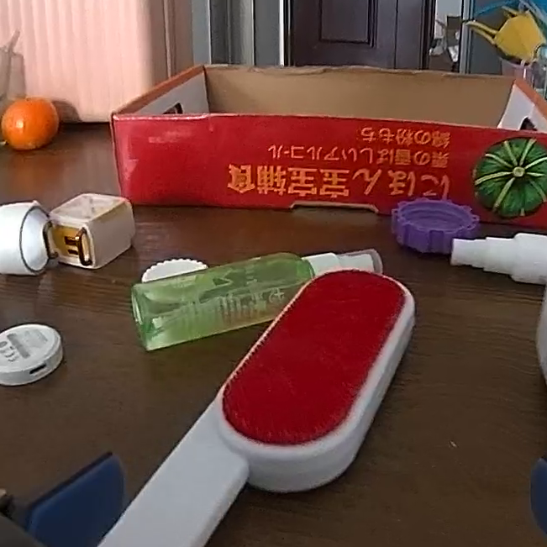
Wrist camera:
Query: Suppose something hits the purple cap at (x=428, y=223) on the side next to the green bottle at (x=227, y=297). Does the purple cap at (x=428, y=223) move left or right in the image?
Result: right
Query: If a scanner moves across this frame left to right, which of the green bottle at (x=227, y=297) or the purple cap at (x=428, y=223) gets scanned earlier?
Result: the green bottle
